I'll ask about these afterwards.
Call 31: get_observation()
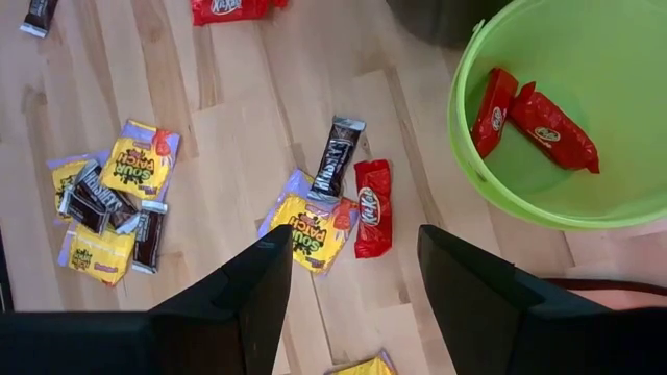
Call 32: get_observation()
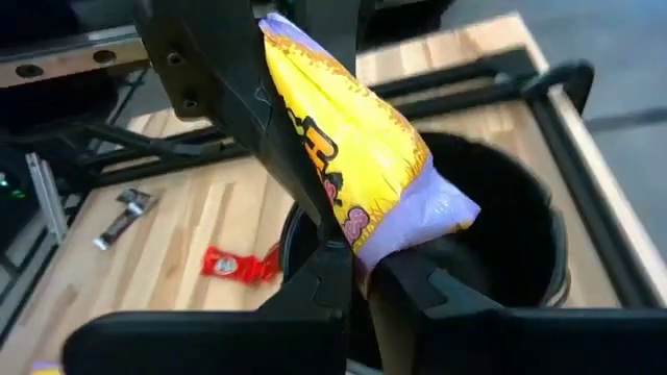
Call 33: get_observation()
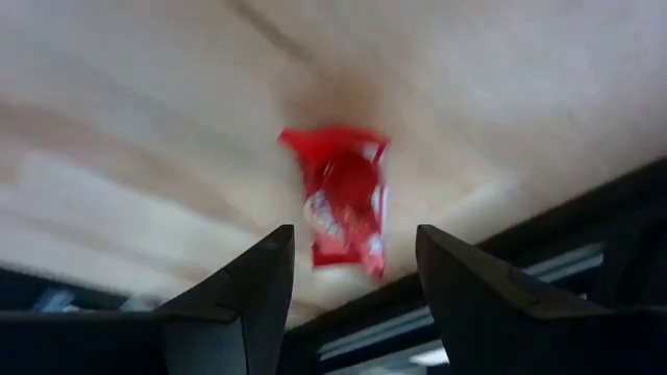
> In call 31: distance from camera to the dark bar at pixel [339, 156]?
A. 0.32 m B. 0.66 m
A. 0.32 m
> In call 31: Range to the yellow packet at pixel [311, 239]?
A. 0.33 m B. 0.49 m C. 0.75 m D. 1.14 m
A. 0.33 m
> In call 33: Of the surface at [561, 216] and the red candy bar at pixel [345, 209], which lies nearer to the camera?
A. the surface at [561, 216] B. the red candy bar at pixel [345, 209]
B. the red candy bar at pixel [345, 209]
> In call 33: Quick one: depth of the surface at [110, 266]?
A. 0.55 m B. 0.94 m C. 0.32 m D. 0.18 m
D. 0.18 m
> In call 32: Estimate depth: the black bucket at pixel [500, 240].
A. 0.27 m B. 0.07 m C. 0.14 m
A. 0.27 m
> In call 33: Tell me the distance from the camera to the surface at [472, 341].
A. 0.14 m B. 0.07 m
B. 0.07 m
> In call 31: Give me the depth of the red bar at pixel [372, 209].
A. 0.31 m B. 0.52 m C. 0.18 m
A. 0.31 m
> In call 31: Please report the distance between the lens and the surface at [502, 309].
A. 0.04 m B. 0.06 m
B. 0.06 m
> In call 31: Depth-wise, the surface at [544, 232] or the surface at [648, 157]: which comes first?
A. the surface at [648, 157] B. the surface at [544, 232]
A. the surface at [648, 157]
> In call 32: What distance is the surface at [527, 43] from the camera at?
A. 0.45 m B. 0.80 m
A. 0.45 m
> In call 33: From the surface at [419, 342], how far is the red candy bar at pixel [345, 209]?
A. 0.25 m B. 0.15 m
B. 0.15 m
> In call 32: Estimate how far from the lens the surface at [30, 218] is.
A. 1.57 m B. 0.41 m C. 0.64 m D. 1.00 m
C. 0.64 m
